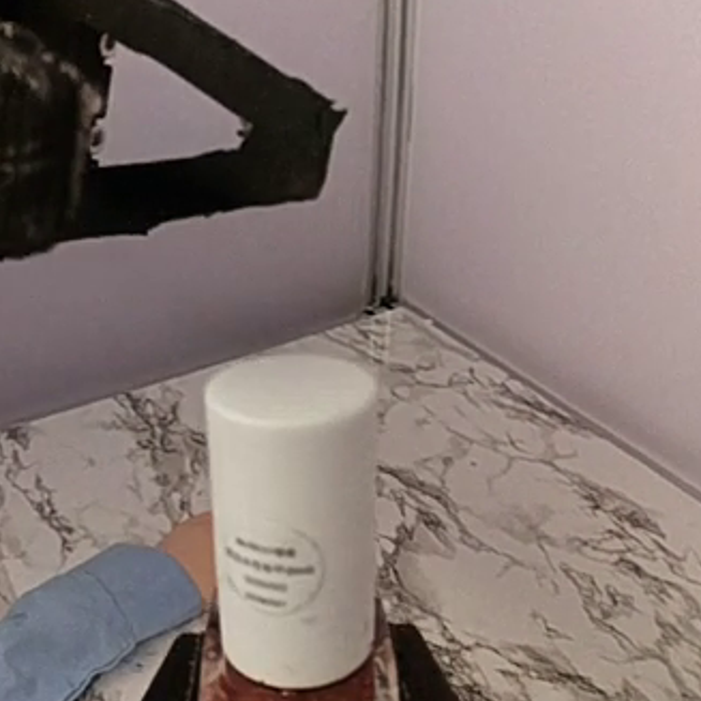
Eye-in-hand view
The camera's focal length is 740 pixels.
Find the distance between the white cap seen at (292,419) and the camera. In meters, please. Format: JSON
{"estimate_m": 0.062}
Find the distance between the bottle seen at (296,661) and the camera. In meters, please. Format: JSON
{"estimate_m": 0.068}
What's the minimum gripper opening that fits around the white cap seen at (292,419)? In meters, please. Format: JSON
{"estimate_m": 0.015}
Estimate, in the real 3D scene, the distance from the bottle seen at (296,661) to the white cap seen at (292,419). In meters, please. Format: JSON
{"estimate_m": 0.027}
